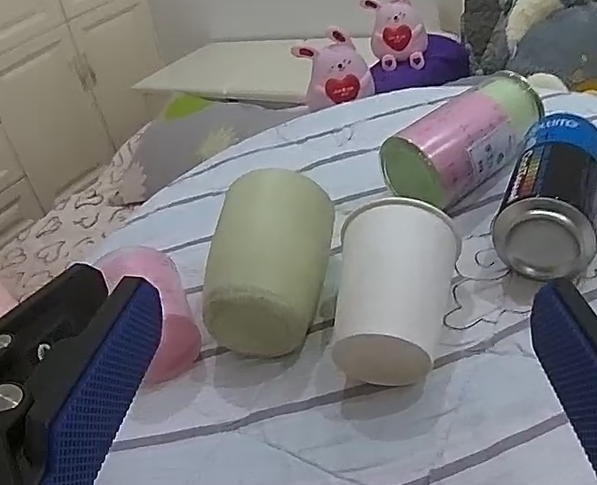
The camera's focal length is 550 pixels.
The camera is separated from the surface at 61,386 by 0.083 meters.
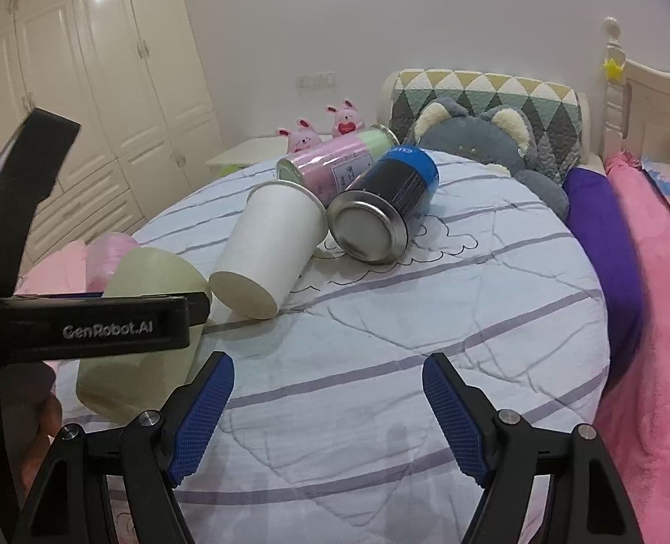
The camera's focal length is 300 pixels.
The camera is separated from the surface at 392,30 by 0.889 meters.
